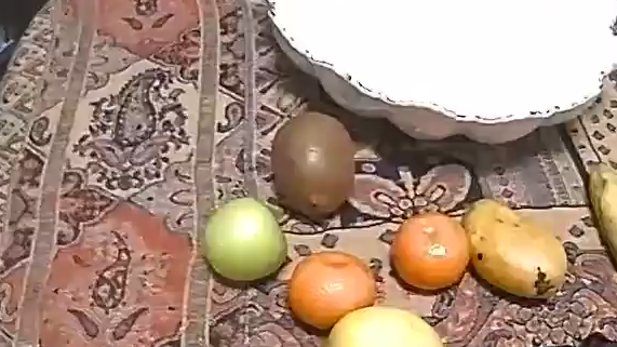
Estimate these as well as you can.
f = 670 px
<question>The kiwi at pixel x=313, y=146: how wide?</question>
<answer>2.0 inches</answer>
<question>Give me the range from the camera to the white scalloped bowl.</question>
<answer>20.0 inches</answer>
